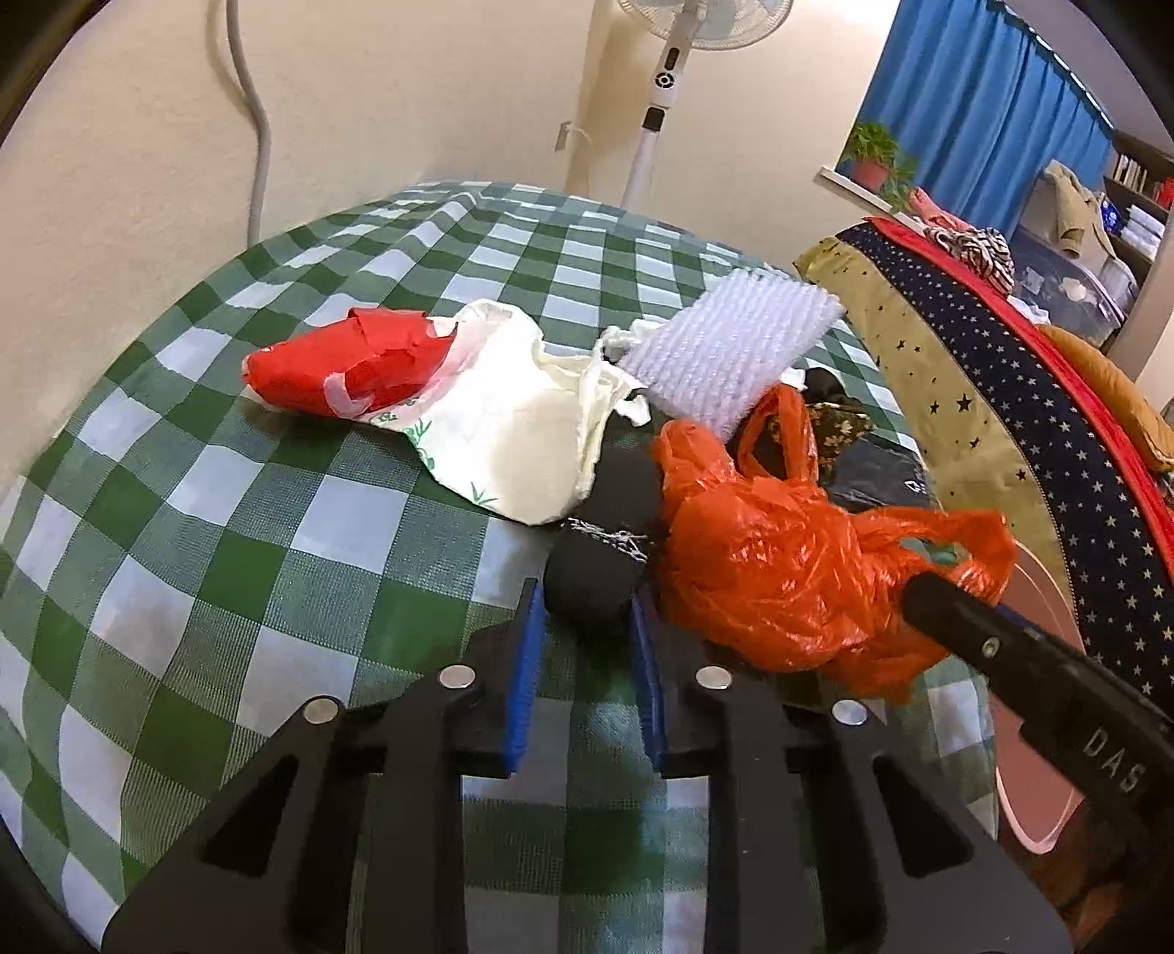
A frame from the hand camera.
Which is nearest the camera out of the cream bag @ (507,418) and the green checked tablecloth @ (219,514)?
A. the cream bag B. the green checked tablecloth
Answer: B. the green checked tablecloth
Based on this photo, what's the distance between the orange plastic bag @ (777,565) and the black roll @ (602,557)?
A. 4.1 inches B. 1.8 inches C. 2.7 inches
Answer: B. 1.8 inches
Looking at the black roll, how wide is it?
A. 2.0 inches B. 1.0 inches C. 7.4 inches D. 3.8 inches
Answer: B. 1.0 inches
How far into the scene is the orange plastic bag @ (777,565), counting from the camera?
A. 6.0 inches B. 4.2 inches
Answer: B. 4.2 inches
